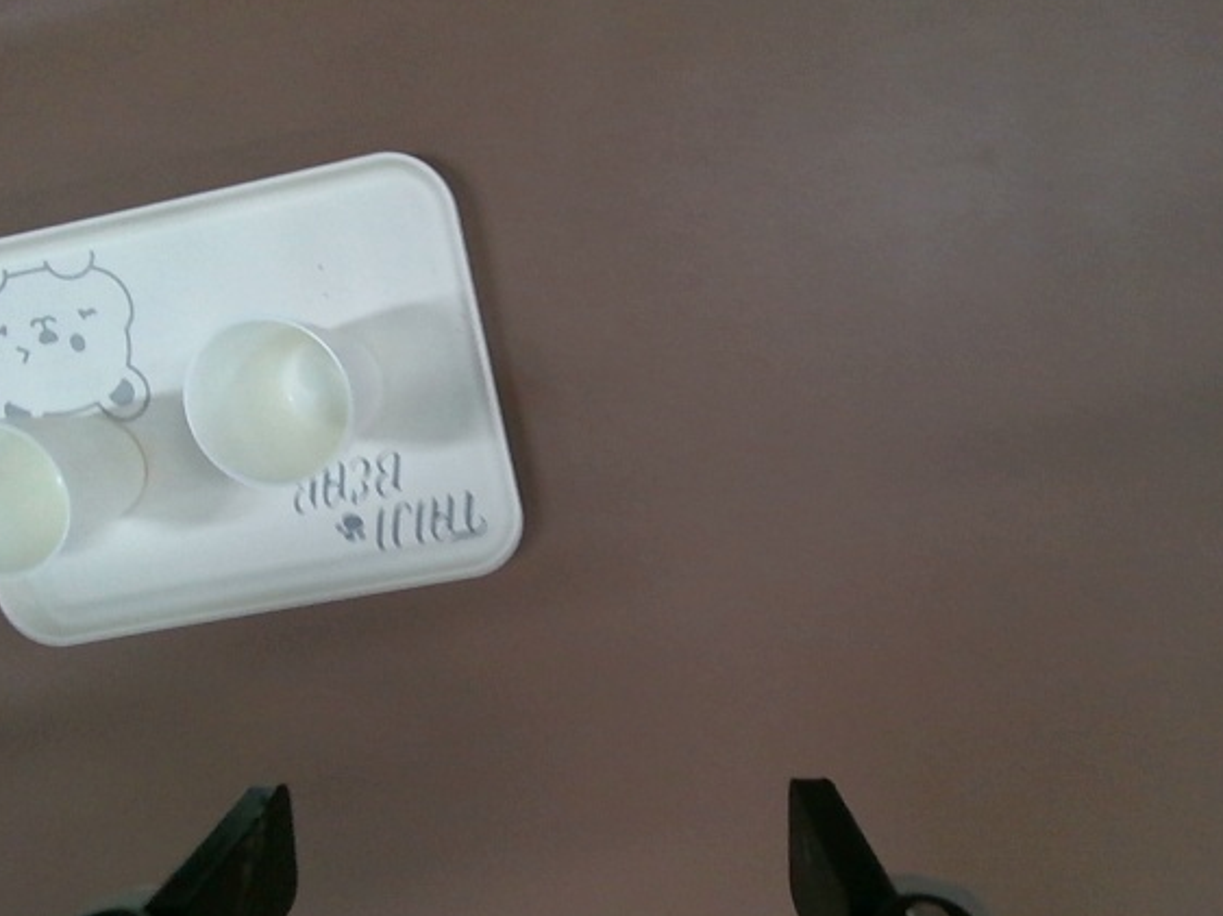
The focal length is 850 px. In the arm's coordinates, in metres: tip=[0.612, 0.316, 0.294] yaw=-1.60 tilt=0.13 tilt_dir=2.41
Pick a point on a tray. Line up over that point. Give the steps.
Tray: at (342, 216)
Where the gripper would land: (616, 484)
Error right in the picture ≈ -0.140 m
Error up in the picture ≈ 0.141 m
Picture right, in the arm's axes = (cos(yaw), sin(yaw)) = (cos(-1.60), sin(-1.60)) = (-0.029, -1.000)
Picture up, in the arm's axes = (-sin(yaw), cos(yaw)) = (1.000, -0.029)
Move = error right × picture right + error up × picture up = -0.140 × (-0.029, -1.000) + 0.141 × (1.000, -0.029) = (0.145, 0.136) m
New position = tip + move = (0.612, 0.316) + (0.145, 0.136) = (0.757, 0.452) m
Distance to move = √(0.145² + 0.136²) = 0.199 m
Lined up before the move (within 0.02 m)? 0.199 ≥ 0.02, so no
